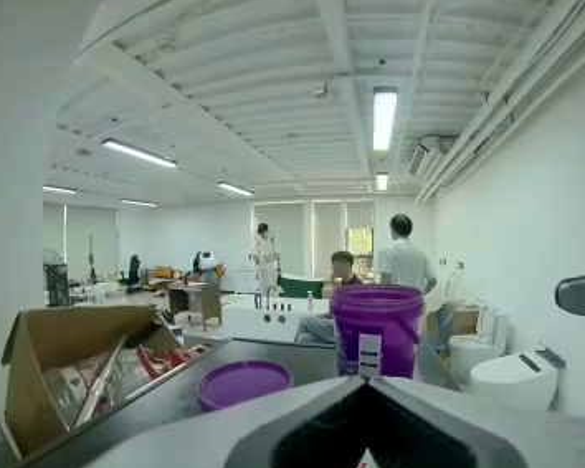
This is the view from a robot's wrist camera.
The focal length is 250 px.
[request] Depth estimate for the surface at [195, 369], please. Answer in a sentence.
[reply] Its depth is about 46 centimeters.
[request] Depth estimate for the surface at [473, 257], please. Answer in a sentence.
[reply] Its depth is about 278 centimeters.
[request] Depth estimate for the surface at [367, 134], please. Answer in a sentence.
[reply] Its depth is about 285 centimeters.
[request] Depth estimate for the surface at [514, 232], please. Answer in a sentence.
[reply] Its depth is about 177 centimeters.
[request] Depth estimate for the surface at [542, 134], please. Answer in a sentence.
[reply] Its depth is about 129 centimeters.
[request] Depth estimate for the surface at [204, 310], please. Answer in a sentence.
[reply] Its depth is about 380 centimeters.
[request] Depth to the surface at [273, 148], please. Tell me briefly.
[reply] About 380 centimeters from the camera.
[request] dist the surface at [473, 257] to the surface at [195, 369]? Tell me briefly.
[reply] 351 centimeters or so.
